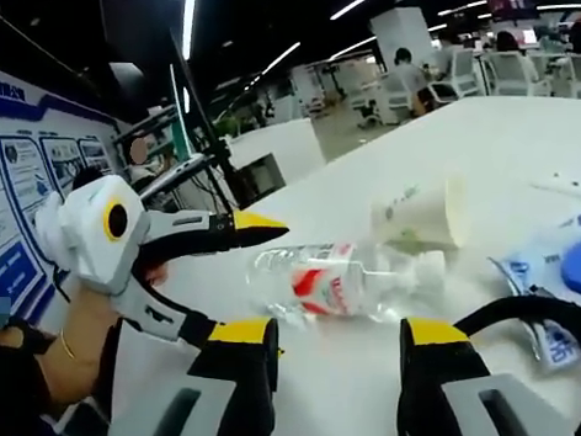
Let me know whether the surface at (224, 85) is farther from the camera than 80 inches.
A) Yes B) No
A
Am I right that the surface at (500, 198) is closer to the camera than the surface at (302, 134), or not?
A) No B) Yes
B
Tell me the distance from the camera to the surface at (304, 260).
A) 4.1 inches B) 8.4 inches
B
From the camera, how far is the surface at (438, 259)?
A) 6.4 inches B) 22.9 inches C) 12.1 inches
A
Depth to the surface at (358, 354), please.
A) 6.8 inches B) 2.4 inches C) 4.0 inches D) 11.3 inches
A
